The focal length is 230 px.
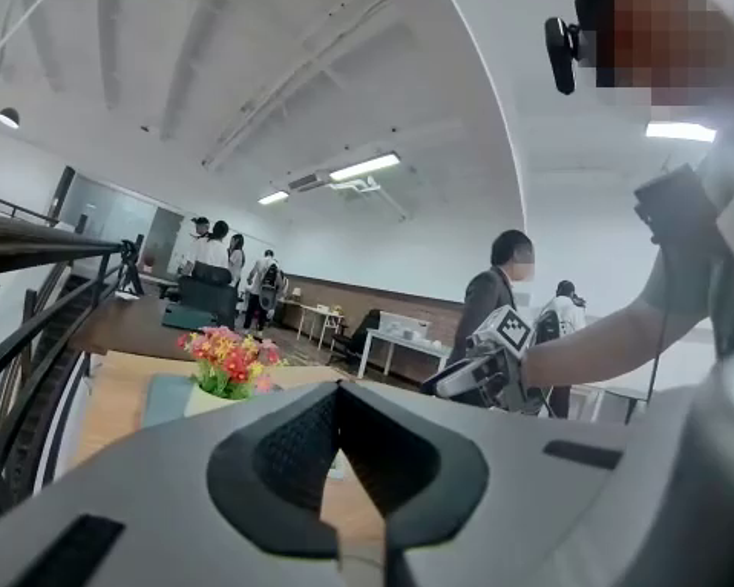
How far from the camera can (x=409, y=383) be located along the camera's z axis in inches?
145.64

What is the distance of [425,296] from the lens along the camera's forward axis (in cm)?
368.4

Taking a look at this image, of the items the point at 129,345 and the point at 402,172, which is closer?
the point at 129,345

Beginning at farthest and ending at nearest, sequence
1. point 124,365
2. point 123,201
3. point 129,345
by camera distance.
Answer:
point 123,201 > point 129,345 > point 124,365

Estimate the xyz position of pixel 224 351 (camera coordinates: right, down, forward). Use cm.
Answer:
(-22.2, 9.9, 32.4)

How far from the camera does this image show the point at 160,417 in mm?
293

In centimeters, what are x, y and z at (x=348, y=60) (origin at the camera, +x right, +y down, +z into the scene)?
(-10.4, -242.9, 172.5)

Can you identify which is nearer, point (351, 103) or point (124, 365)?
point (124, 365)

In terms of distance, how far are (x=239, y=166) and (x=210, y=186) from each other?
0.974 m

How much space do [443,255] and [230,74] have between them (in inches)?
162.26

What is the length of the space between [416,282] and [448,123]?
237.1cm

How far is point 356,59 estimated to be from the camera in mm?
1701

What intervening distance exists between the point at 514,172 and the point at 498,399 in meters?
1.613

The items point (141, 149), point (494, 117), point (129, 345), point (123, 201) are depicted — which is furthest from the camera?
point (123, 201)

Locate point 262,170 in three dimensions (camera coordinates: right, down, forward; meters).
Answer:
(-2.274, -2.716, 4.343)

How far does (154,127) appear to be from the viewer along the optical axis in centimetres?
289.8

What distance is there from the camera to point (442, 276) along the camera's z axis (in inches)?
140.55

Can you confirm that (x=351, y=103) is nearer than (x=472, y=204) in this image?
Yes

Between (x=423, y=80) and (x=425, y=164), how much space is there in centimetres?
130.1

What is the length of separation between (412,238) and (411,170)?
3.805 ft

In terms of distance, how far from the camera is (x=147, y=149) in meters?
3.173

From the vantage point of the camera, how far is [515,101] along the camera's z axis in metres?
1.763

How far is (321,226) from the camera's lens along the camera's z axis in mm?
5264
